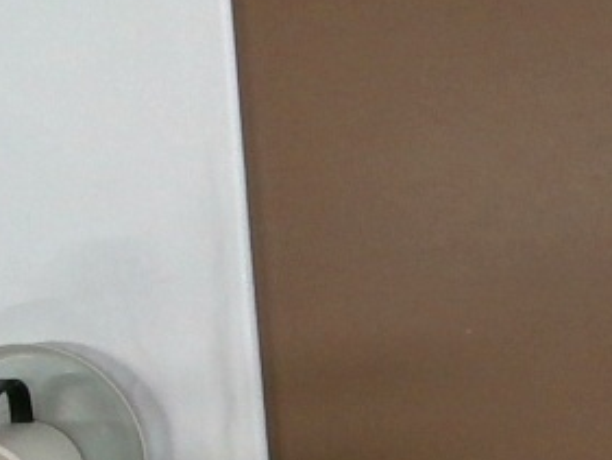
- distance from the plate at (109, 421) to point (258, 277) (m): 0.154
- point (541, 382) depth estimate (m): 0.599
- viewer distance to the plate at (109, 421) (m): 0.647
